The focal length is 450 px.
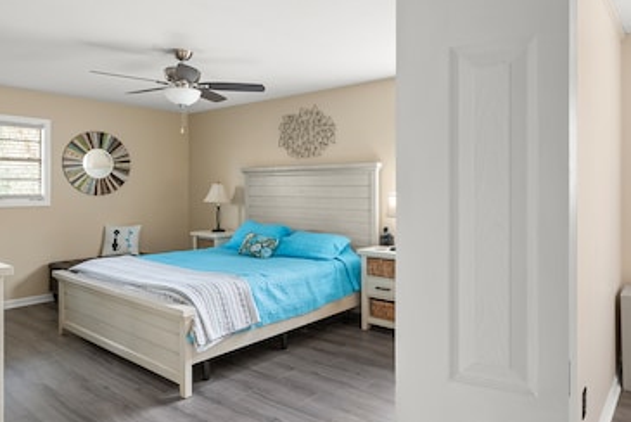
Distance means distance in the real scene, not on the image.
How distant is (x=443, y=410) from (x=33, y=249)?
560 centimetres

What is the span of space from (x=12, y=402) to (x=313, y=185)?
10.6ft

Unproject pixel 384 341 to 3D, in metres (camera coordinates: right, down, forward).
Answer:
(0.60, 1.10, 3.86)

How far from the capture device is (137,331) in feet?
10.9

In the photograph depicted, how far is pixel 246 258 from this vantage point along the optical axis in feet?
14.9

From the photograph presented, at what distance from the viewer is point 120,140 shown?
6.05 meters

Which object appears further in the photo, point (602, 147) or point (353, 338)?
point (353, 338)

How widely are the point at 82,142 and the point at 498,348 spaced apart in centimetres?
587

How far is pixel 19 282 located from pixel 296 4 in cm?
452

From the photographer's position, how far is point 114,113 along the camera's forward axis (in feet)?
19.5

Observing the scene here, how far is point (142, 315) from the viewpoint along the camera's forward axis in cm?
327

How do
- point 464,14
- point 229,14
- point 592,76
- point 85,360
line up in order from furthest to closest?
1. point 85,360
2. point 229,14
3. point 592,76
4. point 464,14

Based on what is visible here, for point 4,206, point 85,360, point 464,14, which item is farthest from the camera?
point 4,206

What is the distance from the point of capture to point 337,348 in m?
3.72

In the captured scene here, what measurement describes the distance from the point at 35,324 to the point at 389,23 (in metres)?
4.23

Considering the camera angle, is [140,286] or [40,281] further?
[40,281]

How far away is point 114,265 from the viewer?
407 cm

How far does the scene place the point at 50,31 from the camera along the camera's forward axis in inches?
129

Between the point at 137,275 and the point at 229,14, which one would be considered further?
the point at 137,275

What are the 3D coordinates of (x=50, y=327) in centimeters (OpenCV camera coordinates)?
(-243, 107, 444)

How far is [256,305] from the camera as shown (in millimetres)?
3366

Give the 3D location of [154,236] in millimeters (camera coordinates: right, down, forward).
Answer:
(-2208, 339, 6520)

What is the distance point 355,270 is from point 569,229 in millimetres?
3642
